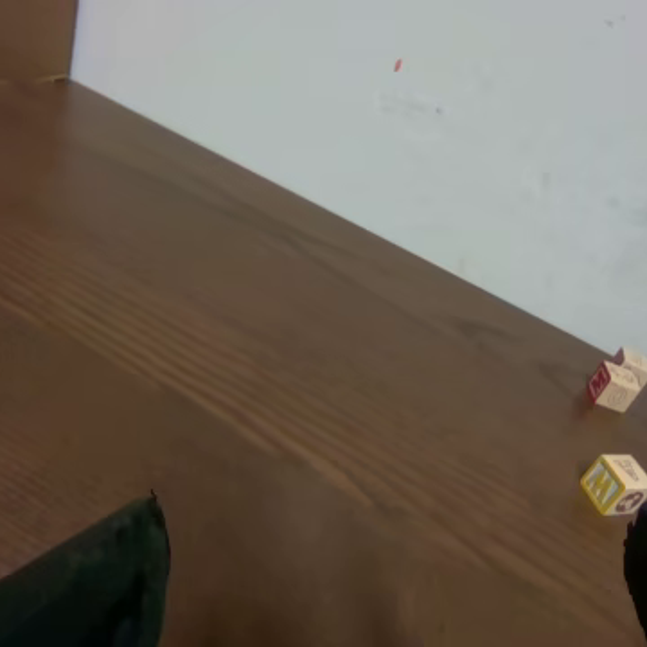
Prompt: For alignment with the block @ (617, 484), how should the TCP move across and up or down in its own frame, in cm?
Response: right 14.6 and down 19.7

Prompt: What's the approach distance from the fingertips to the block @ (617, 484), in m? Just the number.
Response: 0.234

